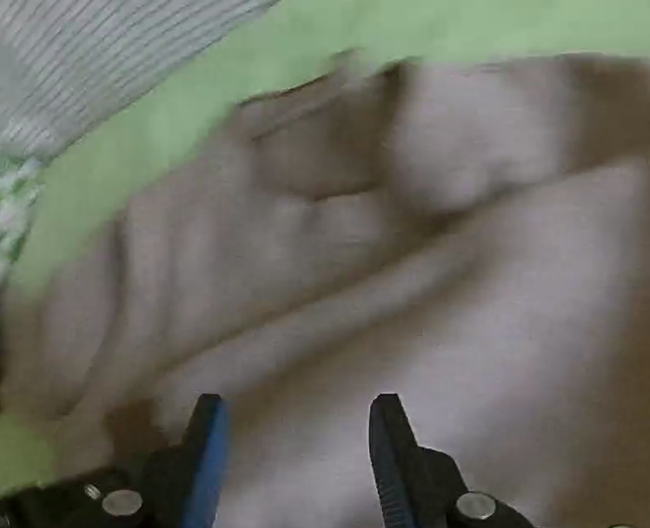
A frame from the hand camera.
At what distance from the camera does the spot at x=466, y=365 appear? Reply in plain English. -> The distance between the lens and the spot at x=466, y=365 is 183 millimeters.
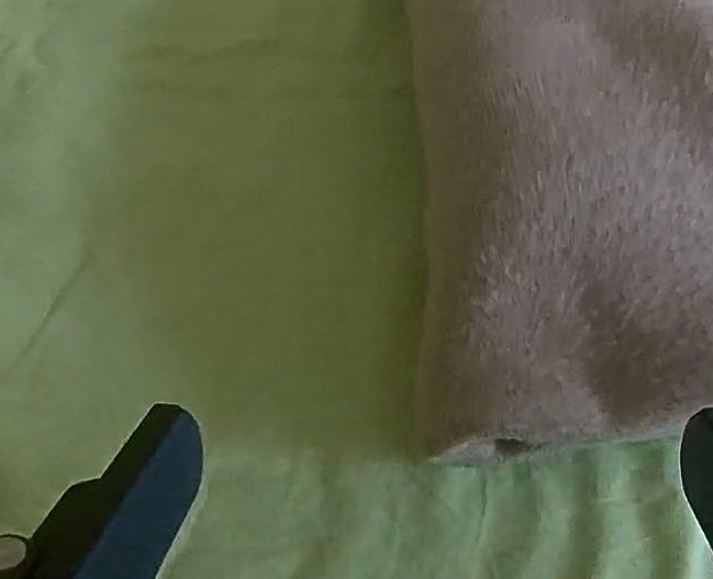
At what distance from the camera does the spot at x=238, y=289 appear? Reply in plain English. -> The distance between the lens and the spot at x=238, y=289 is 256 millimeters.
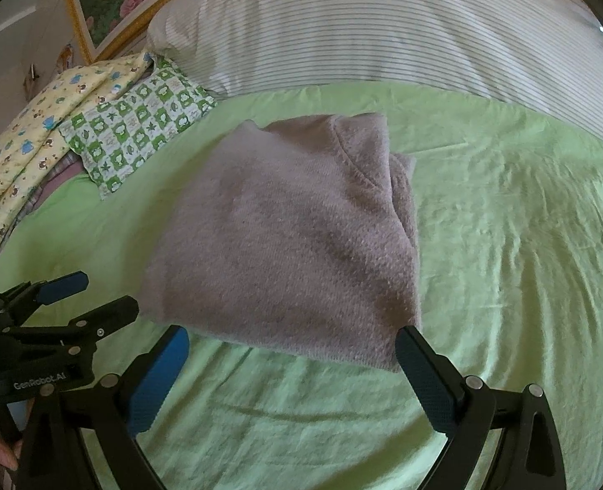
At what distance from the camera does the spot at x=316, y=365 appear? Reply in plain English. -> The distance between the lens and the spot at x=316, y=365 is 162 millimeters.
